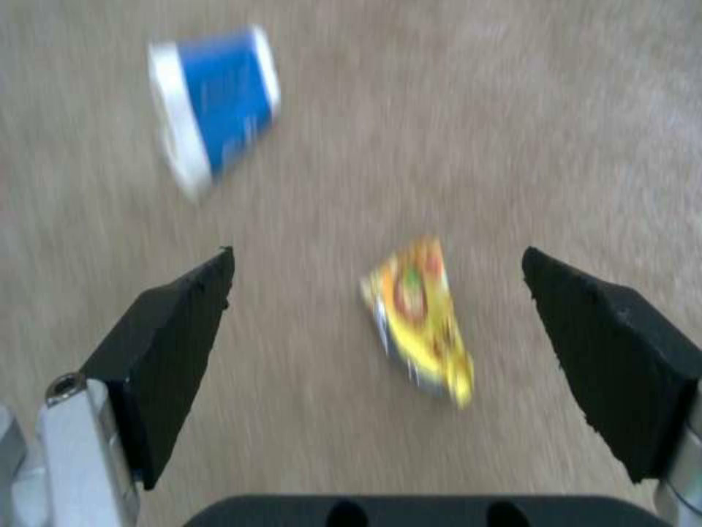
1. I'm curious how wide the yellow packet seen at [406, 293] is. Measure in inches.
I'd estimate 2.4 inches.
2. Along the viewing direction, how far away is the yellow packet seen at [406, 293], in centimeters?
The yellow packet seen at [406, 293] sits about 29.9 centimeters away.
